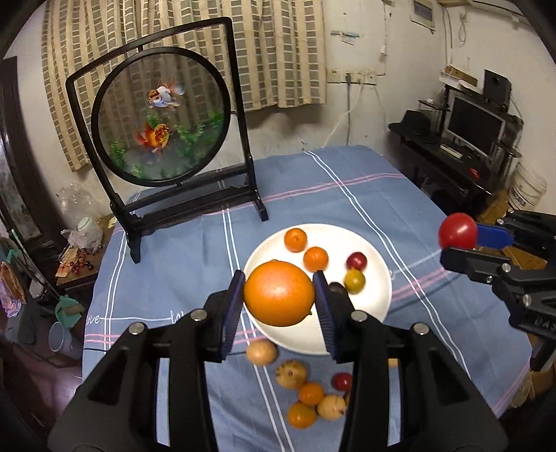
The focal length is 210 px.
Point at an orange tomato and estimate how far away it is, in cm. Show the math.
Position in the image: (315, 258)
Edge pixels: (303, 262), (328, 255)
Span in pixels = √((328 - 303)² + (262 - 255)²) = 26 px
Physical span ≈ 4.4 cm
Depth = focal length · physical span / span in pixels = 210 · 4.4 / 26 = 35.5 cm
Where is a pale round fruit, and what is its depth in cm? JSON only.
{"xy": [261, 352], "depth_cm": 26.4}
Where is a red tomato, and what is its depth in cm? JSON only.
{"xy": [458, 231], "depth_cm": 10.0}
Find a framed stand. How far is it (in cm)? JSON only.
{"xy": [188, 188], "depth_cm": 45.5}
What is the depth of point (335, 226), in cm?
42.0
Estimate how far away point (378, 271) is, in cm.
34.7
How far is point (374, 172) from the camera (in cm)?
58.0
